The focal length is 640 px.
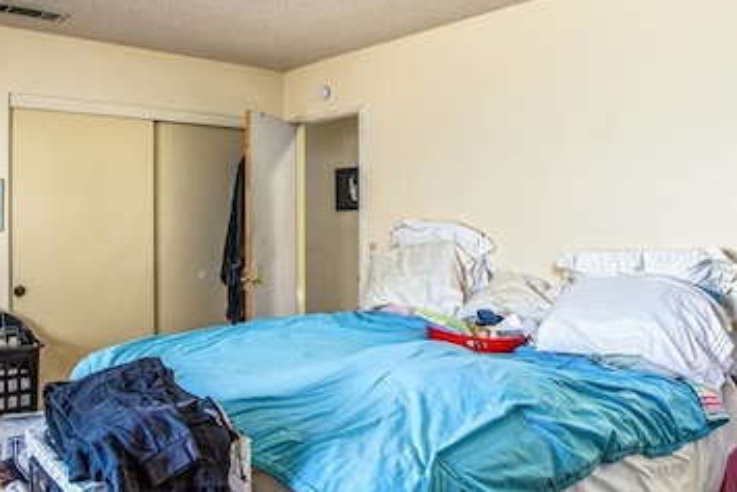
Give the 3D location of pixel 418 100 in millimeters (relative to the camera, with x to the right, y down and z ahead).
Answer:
(284, -865, 3852)

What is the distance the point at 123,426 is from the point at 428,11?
279 cm

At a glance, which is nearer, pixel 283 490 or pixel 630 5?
pixel 283 490

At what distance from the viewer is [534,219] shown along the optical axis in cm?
332

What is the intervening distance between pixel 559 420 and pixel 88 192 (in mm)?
3224

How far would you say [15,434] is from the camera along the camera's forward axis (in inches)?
87.5

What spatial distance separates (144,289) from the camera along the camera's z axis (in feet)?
13.7

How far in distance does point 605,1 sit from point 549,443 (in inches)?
86.5

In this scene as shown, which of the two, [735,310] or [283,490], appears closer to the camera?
[283,490]

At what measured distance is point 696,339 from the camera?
237 cm

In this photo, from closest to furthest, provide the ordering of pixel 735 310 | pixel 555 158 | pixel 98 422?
pixel 98 422 < pixel 735 310 < pixel 555 158

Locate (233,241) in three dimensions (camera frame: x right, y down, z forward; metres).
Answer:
(-0.98, -0.03, 4.57)

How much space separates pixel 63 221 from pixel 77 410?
266 cm

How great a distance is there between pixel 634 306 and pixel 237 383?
1490 mm

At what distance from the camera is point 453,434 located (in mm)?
1575

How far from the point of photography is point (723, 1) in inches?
105

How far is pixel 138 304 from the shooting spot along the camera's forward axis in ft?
13.7

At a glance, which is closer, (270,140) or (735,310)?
(735,310)

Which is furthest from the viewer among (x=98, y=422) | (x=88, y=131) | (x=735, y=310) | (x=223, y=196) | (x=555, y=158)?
(x=223, y=196)

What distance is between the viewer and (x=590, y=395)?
2065 mm

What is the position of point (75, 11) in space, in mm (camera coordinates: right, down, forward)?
(-1542, -1232, 3268)

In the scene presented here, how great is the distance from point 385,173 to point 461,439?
2.66 meters

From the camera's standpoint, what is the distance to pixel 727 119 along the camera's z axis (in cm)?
268
